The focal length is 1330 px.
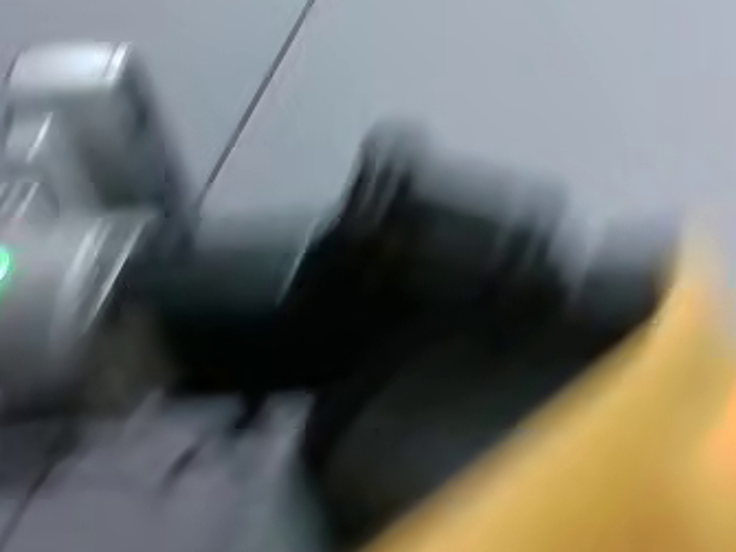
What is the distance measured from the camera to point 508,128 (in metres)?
0.787

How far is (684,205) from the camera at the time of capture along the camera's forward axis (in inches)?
32.71

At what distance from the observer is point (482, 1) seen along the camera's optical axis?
2.516ft

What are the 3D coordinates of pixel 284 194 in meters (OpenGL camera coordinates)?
(-0.048, 0.046, -0.756)

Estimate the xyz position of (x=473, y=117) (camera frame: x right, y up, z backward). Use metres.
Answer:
(0.062, 0.093, -0.779)

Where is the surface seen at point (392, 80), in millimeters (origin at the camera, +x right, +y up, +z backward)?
(14, 113, -761)

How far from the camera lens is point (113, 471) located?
0.755 metres

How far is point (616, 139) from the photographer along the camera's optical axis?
809 millimetres

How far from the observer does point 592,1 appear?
78.6cm

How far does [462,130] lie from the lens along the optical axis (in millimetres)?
779

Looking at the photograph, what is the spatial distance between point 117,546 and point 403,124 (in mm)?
288

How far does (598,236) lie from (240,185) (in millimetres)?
227

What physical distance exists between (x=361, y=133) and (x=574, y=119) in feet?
0.440

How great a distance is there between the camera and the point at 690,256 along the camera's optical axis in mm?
844

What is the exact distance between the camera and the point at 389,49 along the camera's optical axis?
0.757m
